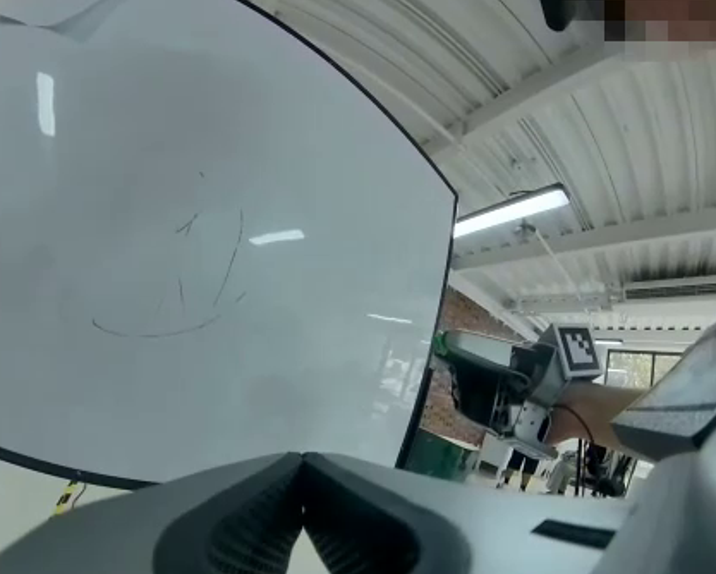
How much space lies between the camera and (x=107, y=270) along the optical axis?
0.241 m

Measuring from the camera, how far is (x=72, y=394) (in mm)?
191

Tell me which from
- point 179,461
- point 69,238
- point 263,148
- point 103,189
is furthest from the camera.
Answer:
point 263,148

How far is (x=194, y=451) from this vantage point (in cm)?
30.2

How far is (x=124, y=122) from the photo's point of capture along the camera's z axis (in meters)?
0.252

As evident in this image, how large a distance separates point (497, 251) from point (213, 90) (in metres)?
3.691

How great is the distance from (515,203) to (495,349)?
7.250 ft

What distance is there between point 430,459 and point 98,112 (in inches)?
137.26

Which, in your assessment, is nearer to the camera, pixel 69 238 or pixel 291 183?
pixel 69 238

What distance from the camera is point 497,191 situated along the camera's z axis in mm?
2160

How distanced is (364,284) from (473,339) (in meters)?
0.318

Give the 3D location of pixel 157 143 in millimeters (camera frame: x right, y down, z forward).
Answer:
(-280, -224, 289)

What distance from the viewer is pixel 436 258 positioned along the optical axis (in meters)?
0.787

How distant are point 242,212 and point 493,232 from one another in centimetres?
338.2

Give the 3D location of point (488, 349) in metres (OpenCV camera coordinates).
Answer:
(0.144, 0.065, 0.272)

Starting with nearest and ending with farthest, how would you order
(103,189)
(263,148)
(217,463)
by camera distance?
(103,189) < (217,463) < (263,148)

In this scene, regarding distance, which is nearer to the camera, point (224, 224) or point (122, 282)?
point (122, 282)

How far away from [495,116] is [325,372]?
6.722 ft

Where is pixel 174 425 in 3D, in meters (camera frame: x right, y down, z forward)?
(-0.266, 0.203, 0.286)

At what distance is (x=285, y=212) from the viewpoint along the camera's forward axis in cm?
44.2

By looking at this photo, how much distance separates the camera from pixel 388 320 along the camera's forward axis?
622 mm

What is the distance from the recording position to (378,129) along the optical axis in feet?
2.096

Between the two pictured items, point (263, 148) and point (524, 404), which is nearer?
point (524, 404)
